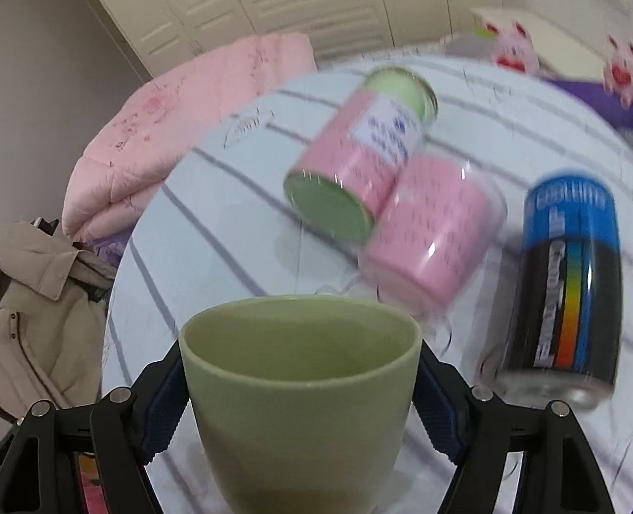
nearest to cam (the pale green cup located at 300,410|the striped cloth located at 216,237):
pale green cup
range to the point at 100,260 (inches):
26.1
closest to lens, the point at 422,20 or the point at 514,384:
point at 514,384
